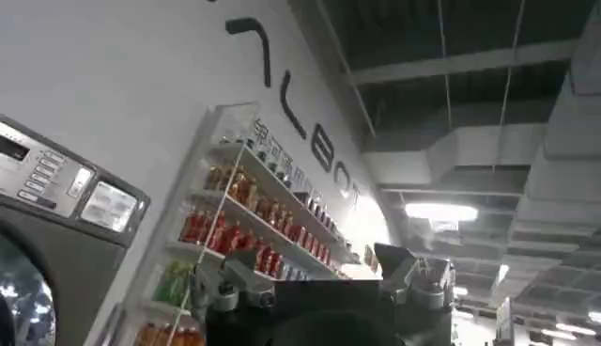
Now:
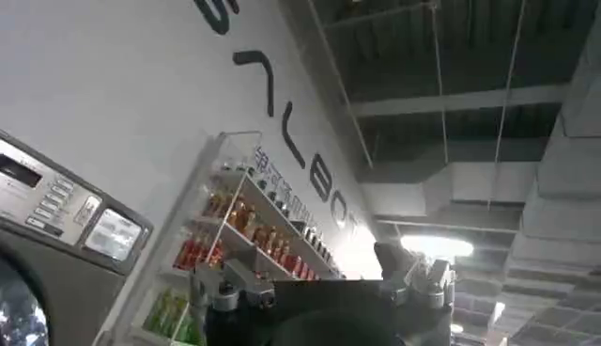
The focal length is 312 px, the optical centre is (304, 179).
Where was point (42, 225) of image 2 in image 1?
[34, 198]
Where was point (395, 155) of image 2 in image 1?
[398, 122]
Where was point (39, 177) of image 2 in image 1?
[27, 150]
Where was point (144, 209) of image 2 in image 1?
[144, 185]
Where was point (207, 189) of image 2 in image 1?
[206, 163]
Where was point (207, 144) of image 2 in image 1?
[204, 118]
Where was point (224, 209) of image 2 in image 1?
[225, 182]
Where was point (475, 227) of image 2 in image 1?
[480, 191]
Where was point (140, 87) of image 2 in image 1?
[131, 61]
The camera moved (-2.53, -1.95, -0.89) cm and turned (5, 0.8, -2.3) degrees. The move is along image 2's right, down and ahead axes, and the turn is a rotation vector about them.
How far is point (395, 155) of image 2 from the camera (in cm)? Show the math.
In image 1: (398, 122)
Lens distortion: small
Corrected for the turn = (398, 122) rotated by (-5, -0.8, 2.3) degrees = (394, 154)
Shift in x = 394 − 395 = -1 px, too small to triangulate
Depth by eye ≈ 516.2 cm
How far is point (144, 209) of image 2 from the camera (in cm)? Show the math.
In image 1: (144, 185)
Lens distortion: small
Corrected for the turn = (144, 185) rotated by (-5, -0.8, 2.3) degrees = (137, 206)
Shift in x = 137 − 144 = -7 px, too small to triangulate
Depth by eye ≈ 169.0 cm
